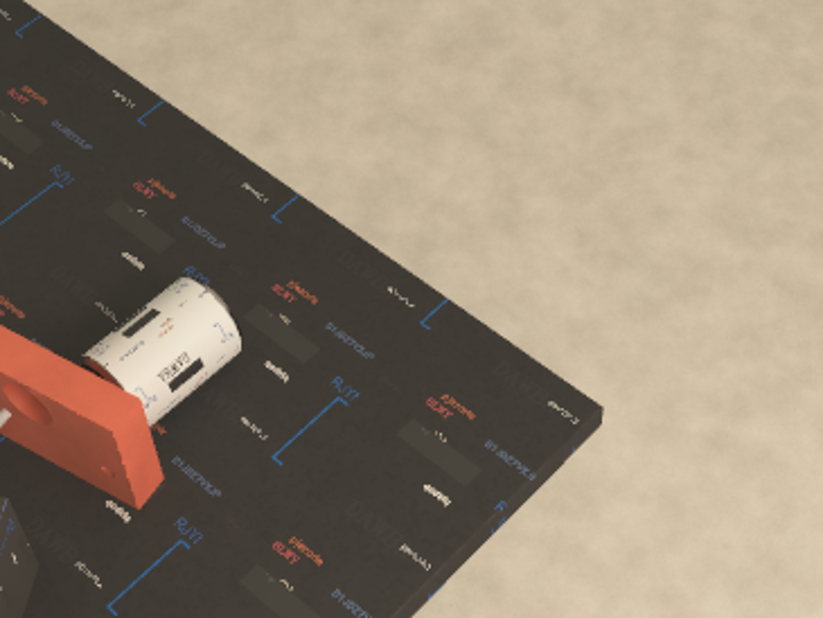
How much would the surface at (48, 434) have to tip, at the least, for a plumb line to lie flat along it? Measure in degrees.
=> 1
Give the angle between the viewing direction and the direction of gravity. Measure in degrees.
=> 37
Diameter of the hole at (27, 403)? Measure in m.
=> 0.04
